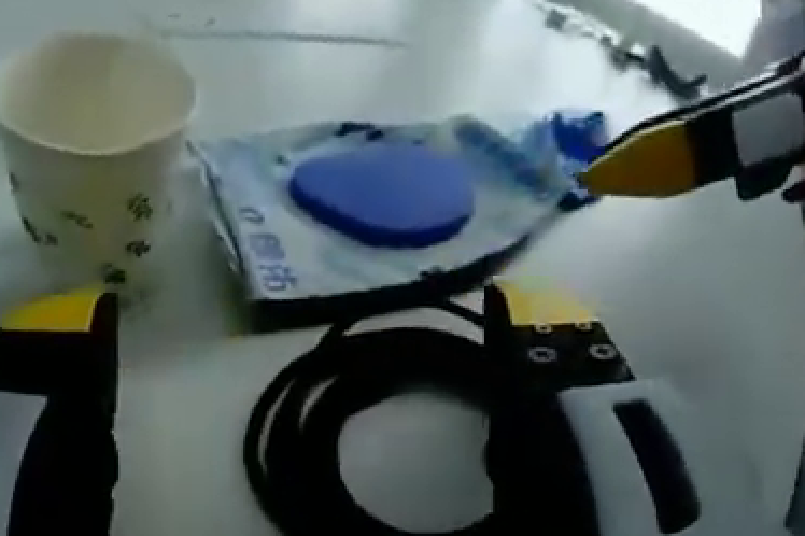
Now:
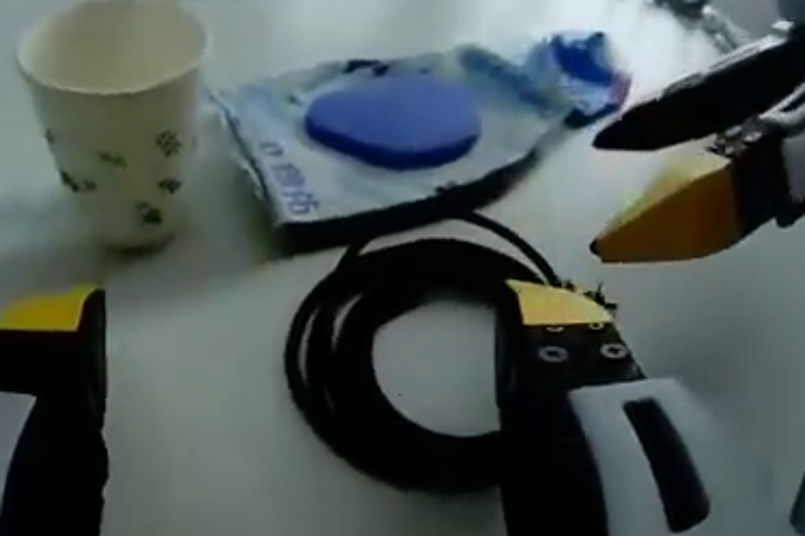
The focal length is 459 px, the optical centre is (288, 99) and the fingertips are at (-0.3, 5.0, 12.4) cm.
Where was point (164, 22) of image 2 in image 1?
[150, 75]
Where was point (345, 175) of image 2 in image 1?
[327, 250]
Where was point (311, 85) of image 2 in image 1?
[300, 145]
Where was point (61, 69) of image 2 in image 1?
[30, 116]
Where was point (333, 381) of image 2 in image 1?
[295, 471]
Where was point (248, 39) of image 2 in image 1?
[240, 87]
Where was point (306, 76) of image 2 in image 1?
[297, 135]
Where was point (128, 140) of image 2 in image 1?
[94, 202]
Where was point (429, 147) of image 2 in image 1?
[417, 225]
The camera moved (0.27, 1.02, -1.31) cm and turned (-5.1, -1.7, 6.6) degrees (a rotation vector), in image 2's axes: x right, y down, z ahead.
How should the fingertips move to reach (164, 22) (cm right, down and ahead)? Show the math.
In image 1: (150, 75)
Lens distortion: too large to triangulate
Depth ≈ 16.8 cm
Right of the camera ≈ -4.7 cm
Down from the camera ≈ -2.9 cm
Offset = (right, down, depth) − fingertips = (-4.7, -2.9, 16.8) − (-0.3, 5.0, 12.4) = (-4.4, -7.9, 4.4) cm
Between the fingers? no
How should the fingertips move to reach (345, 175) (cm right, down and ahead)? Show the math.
In image 1: (327, 250)
Lens distortion: too large to triangulate
Depth ≈ 20.6 cm
Right of the camera = (x − centre x) × depth / focal length = (345 − 288) × 20.6 / 459 = 2.6 cm
Down from the camera = (y − centre y) × depth / focal length = (175 − 99) × 20.6 / 459 = 3.4 cm
Offset = (right, down, depth) − fingertips = (2.6, 3.4, 20.6) − (-0.3, 5.0, 12.4) = (2.9, -1.6, 8.2) cm
Between the fingers? no
